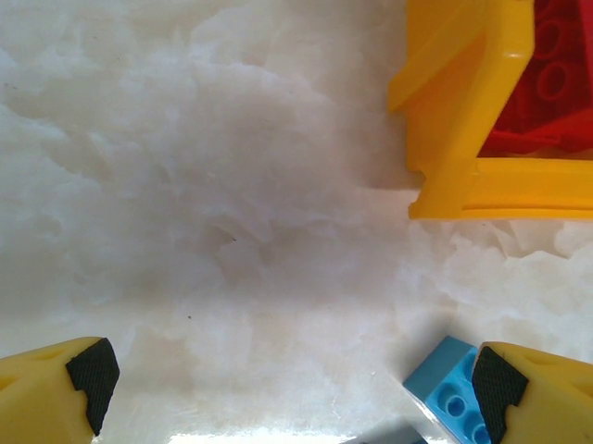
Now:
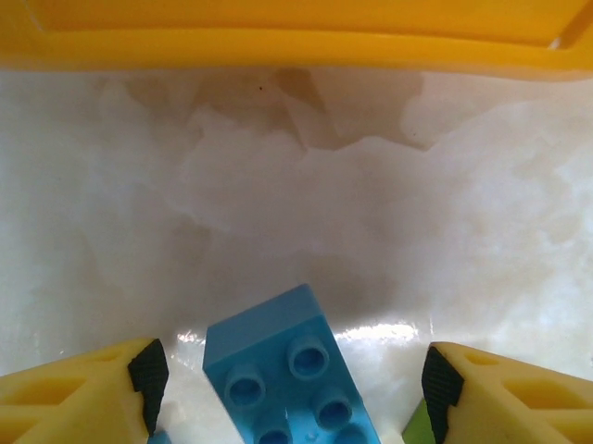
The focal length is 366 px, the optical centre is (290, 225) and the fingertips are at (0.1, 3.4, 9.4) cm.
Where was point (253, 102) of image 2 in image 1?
[479, 231]
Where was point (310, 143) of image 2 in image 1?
[508, 254]
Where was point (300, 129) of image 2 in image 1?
[503, 246]
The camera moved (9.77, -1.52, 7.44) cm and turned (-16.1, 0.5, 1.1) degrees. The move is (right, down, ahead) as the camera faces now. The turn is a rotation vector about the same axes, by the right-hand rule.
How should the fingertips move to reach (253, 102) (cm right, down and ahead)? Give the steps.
Match in image 1: (479, 231)
Lens distortion: small
With the camera's turn undone = (479, 231) rotated by (16.1, -0.5, -1.1) degrees = (481, 122)
Shift in x = 481 - 253 = 228 px
Pixels from centre = 481 - 290 = 191 px
Depth = (focal length · move right - pixels from centre · move ahead) / shift = (366 · 9.77 - 191 · 7.44) / 228 = (3575.82 - 1421.04) / 228 = 2154.78 / 228 = 9.5 cm
Right of the camera = (x - centre x) · depth / focal length = (253 - 290) · 9.5 / 366 = -1.0 cm
Down from the camera = (y - centre y) · depth / focal length = (102 - 225) · 9.5 / 366 = -3.2 cm
Offset = (right, down, depth) - fingertips = (-1.0, -3.2, 9.5) - (0.1, 3.4, 9.4) = (-1.1, -6.6, 0.1) cm
Would closing now pinch that exact spot? no
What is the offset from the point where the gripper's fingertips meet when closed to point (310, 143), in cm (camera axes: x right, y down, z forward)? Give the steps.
Match in image 1: (508, 254)
Lens distortion: small
With the camera's turn undone = (508, 254) rotated by (16.1, -0.5, -1.1) degrees = (507, 146)
Shift in x = 507 - 310 = 197 px
Pixels from centre = 507 - 290 = 217 px
Depth = (focal length · move right - pixels from centre · move ahead) / shift = (366 · 9.77 - 217 · 7.44) / 197 = (3575.82 - 1614.48) / 197 = 1961.34 / 197 = 10.0 cm
Right of the camera = (x - centre x) · depth / focal length = (310 - 290) · 10.0 / 366 = 0.5 cm
Down from the camera = (y - centre y) · depth / focal length = (143 - 225) · 10.0 / 366 = -2.2 cm
Offset = (right, down, depth) - fingertips = (0.5, -2.2, 10.0) - (0.1, 3.4, 9.4) = (0.4, -5.6, 0.6) cm
Would closing now pinch that exact spot? no
